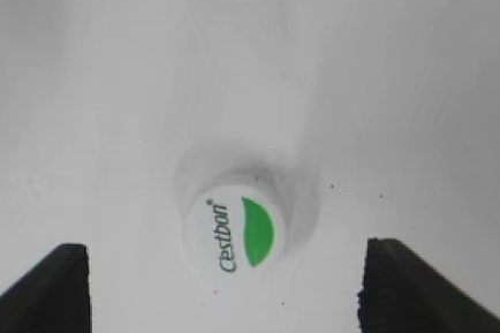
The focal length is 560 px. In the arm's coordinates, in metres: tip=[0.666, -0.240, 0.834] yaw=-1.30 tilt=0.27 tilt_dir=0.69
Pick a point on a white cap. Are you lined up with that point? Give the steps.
White cap: at (234, 224)
Spot straight below the gripper: (242, 222)
Gap right in the picture: about -0.002 m
Gap up in the picture: about 0.000 m
Picture right, in the arm's axes = (cos(yaw), sin(yaw)) = (cos(-1.30), sin(-1.30)) = (0.267, -0.964)
Picture up, in the arm's axes = (-sin(yaw), cos(yaw)) = (0.964, 0.267)
Move = gap right * picture right + gap up * picture up = -0.002 * (0.267, -0.964) + 0.000 * (0.964, 0.267) = (-0.001, 0.002) m
Target = tip + move = (0.666, -0.240) + (-0.001, 0.002) = (0.665, -0.238) m
Distance to move = sqrt((-0.001)^2 + 0.002^2) = 0.002 m
Lined up (within 0.02 m)? 0.002 < 0.02, so yes
